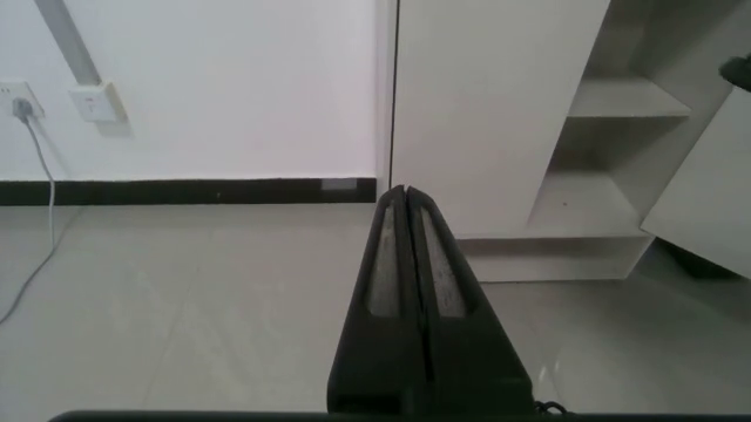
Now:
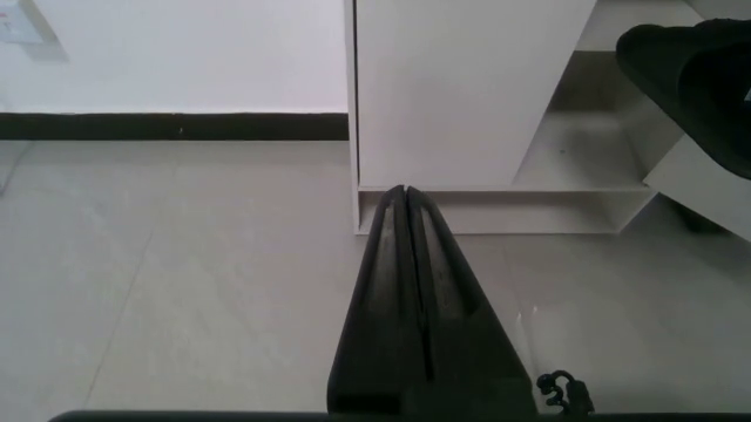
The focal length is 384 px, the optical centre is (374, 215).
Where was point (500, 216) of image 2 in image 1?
[514, 265]
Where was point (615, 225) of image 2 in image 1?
[621, 271]
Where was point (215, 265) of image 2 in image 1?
[252, 314]
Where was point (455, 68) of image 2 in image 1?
[475, 130]
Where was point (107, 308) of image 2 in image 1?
[149, 355]
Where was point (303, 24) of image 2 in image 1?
[336, 102]
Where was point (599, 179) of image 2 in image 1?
[601, 226]
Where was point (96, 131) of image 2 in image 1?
[143, 196]
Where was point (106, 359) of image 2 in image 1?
[147, 404]
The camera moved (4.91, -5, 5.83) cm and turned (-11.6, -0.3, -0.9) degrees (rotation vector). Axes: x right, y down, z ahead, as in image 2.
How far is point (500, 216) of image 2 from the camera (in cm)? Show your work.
In image 1: (514, 265)
Lens distortion: small
Without the rotation = (514, 265) rotated by (11.6, 0.3, 0.9) degrees = (515, 189)
Parallax in y = 189 - 216 = -27 px
Pixels from centre = 189 - 215 = -26 px
Depth = (focal length * move down - pixels from centre * move ahead) / parallax = (384 * (-5) - (-26) * 5.83) / (-27) = (-1920 - (-151.58)) / (-27) = -1768.42 / (-27) = 65.5 cm
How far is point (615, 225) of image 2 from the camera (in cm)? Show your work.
In image 1: (621, 271)
Lens distortion: small
Without the rotation = (621, 271) rotated by (11.6, 0.3, 0.9) degrees = (621, 197)
Parallax in y = 197 - 225 = -28 px
Pixels from centre = 197 - 215 = -18 px
Depth = (focal length * move down - pixels from centre * move ahead) / parallax = (384 * (-5) - (-18) * 5.83) / (-28) = (-1920 - (-104.94)) / (-28) = -1815.06 / (-28) = 64.8 cm
